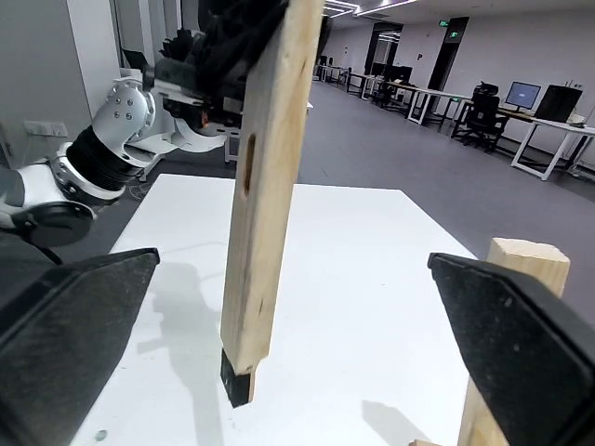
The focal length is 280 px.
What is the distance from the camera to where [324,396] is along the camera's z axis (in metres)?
0.304

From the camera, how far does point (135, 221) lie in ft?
1.765

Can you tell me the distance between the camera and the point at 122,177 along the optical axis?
1.029 ft

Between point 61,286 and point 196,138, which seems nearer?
point 61,286

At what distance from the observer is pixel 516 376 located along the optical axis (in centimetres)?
5.8

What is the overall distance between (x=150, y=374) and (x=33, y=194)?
0.220 m

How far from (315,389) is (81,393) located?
27.5 cm

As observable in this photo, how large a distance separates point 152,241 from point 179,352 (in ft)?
0.794

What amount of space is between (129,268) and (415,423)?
32.6 cm

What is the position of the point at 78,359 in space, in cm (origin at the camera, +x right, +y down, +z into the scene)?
(-5.7, 3.1, 7.4)

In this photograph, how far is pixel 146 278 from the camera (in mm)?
97

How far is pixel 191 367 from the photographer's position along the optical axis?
310mm

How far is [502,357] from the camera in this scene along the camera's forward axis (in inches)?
2.44

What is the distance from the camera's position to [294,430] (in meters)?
0.271

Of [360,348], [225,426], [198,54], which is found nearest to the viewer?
[198,54]

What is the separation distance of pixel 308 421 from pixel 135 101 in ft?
1.157

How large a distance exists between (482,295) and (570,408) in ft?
0.092

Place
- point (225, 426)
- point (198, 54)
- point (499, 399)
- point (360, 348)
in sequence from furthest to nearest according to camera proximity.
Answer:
point (360, 348)
point (225, 426)
point (198, 54)
point (499, 399)

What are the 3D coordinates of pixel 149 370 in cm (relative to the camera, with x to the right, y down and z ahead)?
(-15.6, 13.9, 30.2)

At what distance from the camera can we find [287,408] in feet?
0.944

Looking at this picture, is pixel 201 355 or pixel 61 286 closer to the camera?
pixel 61 286

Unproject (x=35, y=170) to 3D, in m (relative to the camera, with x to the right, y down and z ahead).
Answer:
(-0.273, -0.073, 0.295)
